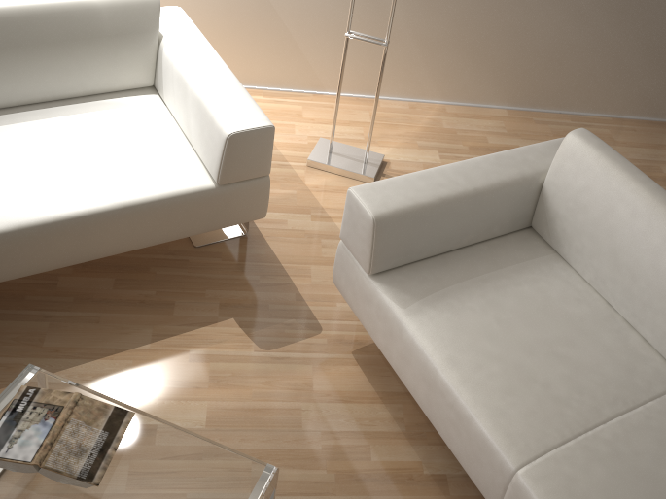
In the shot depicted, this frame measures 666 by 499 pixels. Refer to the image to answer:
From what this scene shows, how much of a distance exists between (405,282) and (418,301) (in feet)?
0.27

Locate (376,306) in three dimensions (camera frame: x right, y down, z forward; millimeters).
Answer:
(127, 160, 2513)

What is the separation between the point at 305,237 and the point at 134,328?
0.72 meters

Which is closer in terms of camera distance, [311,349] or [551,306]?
[551,306]

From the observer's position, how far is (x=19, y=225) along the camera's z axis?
2.52m

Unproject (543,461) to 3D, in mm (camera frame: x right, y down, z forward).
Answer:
(504, 499, 2113)

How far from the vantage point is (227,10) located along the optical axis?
3.65m

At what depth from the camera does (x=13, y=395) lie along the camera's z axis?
2.25m

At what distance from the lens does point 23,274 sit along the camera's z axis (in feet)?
8.59

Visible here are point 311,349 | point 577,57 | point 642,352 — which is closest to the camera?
point 642,352

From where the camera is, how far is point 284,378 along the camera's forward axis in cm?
271

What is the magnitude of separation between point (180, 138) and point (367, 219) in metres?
0.82

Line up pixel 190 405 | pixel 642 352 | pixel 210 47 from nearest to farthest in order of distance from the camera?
pixel 642 352
pixel 190 405
pixel 210 47

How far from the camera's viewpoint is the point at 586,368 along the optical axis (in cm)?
233

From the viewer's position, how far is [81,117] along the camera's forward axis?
9.53ft

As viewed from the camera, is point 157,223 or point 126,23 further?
point 126,23

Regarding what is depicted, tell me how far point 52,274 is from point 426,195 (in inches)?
50.5

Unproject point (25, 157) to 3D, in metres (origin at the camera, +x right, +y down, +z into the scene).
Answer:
(-0.96, -0.29, 2.71)

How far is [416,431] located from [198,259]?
0.97m

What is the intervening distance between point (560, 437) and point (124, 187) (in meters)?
1.46

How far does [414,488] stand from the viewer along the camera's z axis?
2.48m

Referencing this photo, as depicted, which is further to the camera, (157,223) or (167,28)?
(167,28)

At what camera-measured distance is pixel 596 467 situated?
211cm
